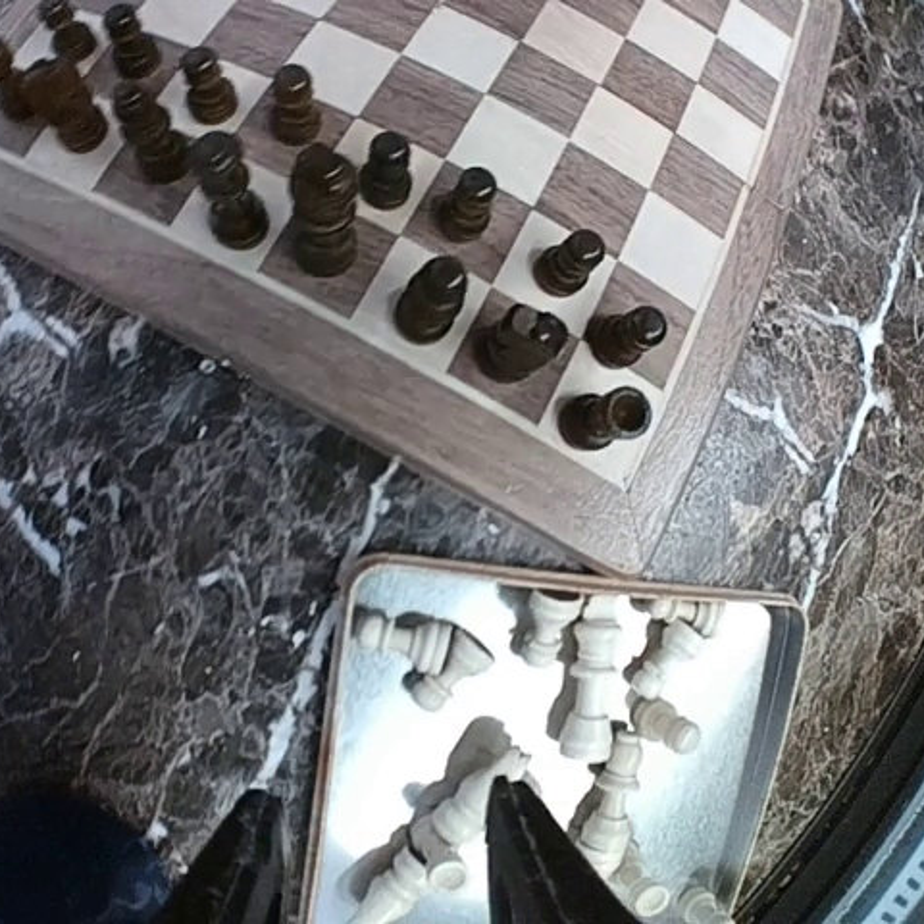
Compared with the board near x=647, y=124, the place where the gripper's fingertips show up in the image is lower.
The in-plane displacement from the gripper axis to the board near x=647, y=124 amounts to 90 millimeters to the right and 115 millimeters up.
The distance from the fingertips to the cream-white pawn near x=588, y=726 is 121 millimeters.
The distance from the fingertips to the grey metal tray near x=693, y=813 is 183 millimeters.
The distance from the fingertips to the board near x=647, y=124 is 216 millimeters.
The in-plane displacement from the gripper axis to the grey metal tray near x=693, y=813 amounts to 119 millimeters to the right and 118 millimeters down.
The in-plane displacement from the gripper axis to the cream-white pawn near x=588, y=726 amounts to 65 millimeters to the right and 66 millimeters down.
